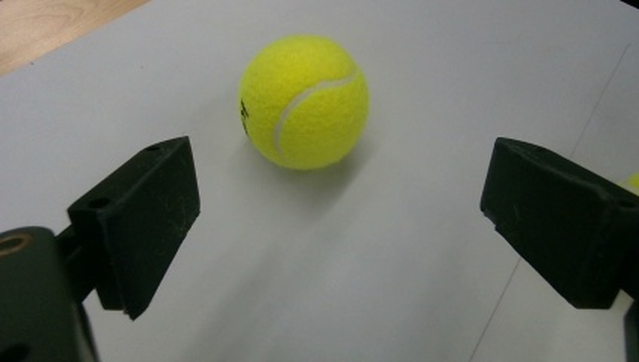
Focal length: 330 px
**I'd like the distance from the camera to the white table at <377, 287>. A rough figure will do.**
16cm

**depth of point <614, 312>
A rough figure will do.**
17cm

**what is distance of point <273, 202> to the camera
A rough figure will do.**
18cm

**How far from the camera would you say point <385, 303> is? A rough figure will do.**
16cm

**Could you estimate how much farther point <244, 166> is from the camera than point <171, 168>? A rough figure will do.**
10cm

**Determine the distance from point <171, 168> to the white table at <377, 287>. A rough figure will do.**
12cm

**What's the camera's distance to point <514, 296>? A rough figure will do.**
17cm

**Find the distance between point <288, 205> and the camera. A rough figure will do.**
18cm

